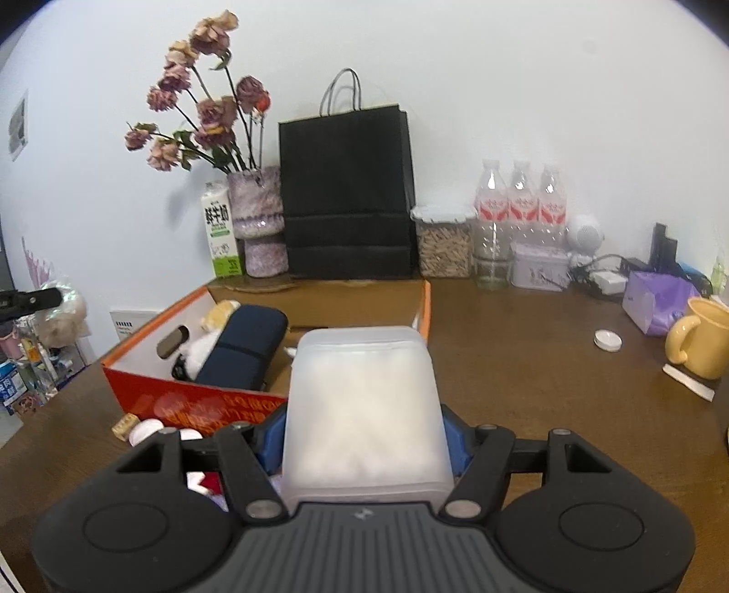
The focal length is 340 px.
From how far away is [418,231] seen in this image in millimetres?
601

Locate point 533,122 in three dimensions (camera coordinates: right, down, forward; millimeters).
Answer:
(334, -413, 525)

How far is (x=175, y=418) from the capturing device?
0.933 ft

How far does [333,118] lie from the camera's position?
54.2cm

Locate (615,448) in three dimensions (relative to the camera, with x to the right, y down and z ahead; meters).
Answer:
(0.224, 0.106, 0.230)

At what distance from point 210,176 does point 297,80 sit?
34.4cm

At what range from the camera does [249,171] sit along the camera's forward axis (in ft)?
2.003

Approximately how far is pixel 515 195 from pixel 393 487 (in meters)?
0.647

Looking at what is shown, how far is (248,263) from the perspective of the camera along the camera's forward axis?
0.730 m

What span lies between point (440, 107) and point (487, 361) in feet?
1.699

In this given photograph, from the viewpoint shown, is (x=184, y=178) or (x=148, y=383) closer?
(x=148, y=383)

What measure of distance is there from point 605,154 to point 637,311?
0.355 meters

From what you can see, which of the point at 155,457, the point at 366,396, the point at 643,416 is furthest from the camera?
the point at 643,416

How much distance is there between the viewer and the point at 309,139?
57.2cm

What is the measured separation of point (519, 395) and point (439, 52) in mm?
651

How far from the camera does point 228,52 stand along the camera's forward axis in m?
0.381

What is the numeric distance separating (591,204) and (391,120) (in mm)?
444

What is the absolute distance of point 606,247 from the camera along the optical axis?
0.592 metres

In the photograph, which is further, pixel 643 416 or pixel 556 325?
pixel 556 325

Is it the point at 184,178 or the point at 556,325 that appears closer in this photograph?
the point at 556,325

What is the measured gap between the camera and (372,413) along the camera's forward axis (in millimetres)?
100

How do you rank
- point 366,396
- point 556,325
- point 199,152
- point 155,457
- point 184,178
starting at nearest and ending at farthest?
point 155,457
point 366,396
point 556,325
point 199,152
point 184,178

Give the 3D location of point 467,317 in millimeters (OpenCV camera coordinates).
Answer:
(147, -18, 478)
